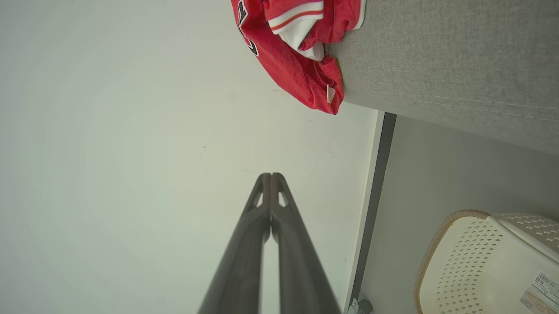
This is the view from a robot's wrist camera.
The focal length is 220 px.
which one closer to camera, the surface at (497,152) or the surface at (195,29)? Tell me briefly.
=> the surface at (497,152)
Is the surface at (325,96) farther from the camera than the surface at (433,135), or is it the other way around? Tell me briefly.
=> I think the surface at (433,135).
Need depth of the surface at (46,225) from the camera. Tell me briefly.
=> About 617 mm.
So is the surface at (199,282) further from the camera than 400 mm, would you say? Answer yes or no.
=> Yes.
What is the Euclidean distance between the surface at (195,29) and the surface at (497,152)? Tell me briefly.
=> About 662 mm.
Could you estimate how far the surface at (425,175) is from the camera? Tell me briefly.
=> Roughly 546 mm.
